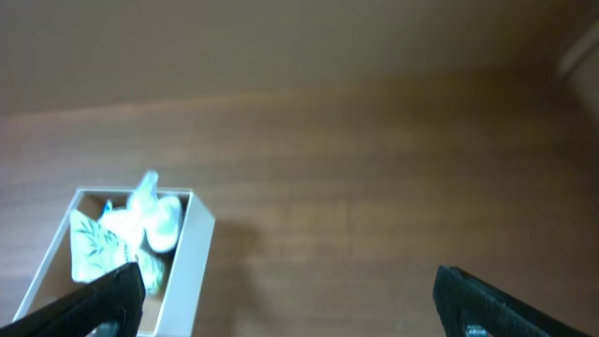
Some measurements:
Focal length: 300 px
Operator: Tell me how much farther the gripper must advance to line up with the box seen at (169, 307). Give it in mm.
Robot: 192 mm ahead.
Operator: what correction lines the end effector up with the box? horizontal and vertical
Give it in mm.
Robot: That's 157 mm to the left and 239 mm down.
